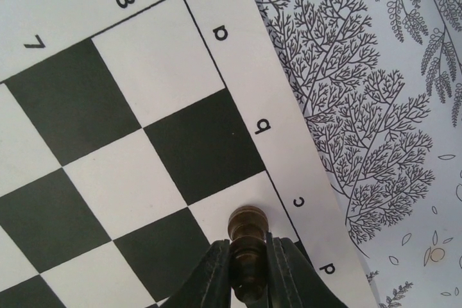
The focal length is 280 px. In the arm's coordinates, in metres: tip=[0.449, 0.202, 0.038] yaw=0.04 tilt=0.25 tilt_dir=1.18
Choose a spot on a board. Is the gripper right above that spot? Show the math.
Board: at (142, 134)
Going straight down, the gripper lands at: (253, 254)
Gap right in the picture ≈ -0.041 m
Gap up in the picture ≈ 0.040 m
Picture right, in the arm's axes = (cos(yaw), sin(yaw)) = (cos(0.04), sin(0.04)) = (0.999, 0.040)
Picture up, in the arm's axes = (-sin(yaw), cos(yaw)) = (-0.040, 0.999)
Move = gap right × picture right + gap up × picture up = -0.041 × (0.999, 0.040) + 0.040 × (-0.040, 0.999) = (-0.043, 0.038) m
Target = tip + move = (0.449, 0.202) + (-0.043, 0.038) = (0.406, 0.240) m
Distance to move = √((-0.043)² + 0.038²) = 0.057 m
Lined up (within 0.02 m)? 0.057 ≥ 0.02, so no
